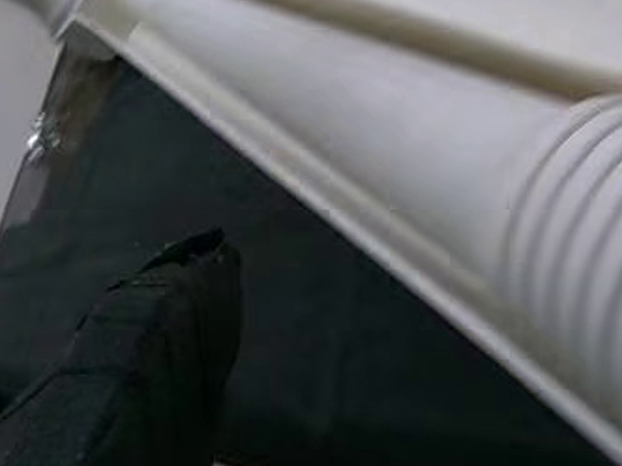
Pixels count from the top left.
Prompt: Compared to the point at (435, 173), how much farther from the lens is the point at (325, 32)?
A. 8.0 cm B. 5.5 cm
Response: B. 5.5 cm

Prompt: Determine the distance from the point at (435, 173) to the point at (30, 410).
A. 1.6 cm B. 0.7 cm C. 3.5 cm D. 7.7 cm
Response: D. 7.7 cm

Prompt: So how far away from us is the point at (201, 335) in this picture?
A. 9.0 cm B. 5.3 cm
Response: A. 9.0 cm

Prompt: Tell me how far into the scene the point at (53, 422) sits, measured from the camera.
A. 6.8 cm B. 14.8 cm C. 3.1 cm D. 32.0 cm
Response: A. 6.8 cm

Prompt: In this image, which is closer: the point at (523, 229) or the point at (30, 410)?
A. the point at (523, 229) B. the point at (30, 410)
Response: B. the point at (30, 410)

